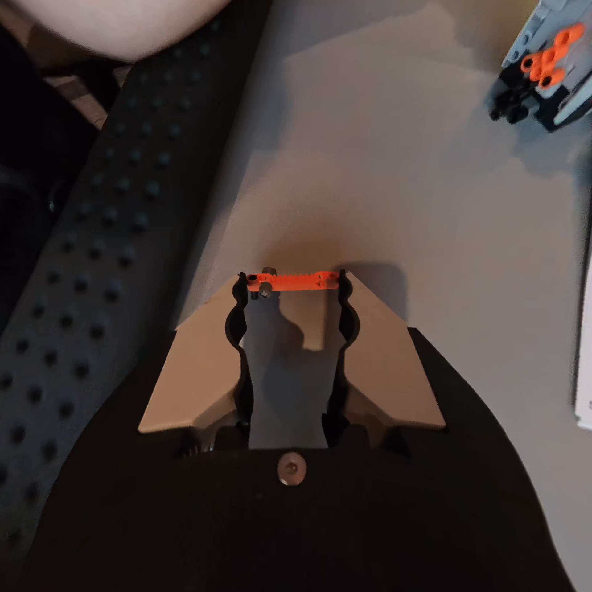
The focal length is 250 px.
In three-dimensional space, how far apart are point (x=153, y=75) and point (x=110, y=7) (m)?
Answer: 0.036
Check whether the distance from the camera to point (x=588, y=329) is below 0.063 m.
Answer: No
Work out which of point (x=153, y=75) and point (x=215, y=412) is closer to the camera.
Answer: point (x=215, y=412)
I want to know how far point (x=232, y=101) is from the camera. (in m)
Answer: 0.177
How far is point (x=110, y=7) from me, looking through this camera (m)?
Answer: 0.147
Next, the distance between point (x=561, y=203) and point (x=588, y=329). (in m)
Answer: 0.080
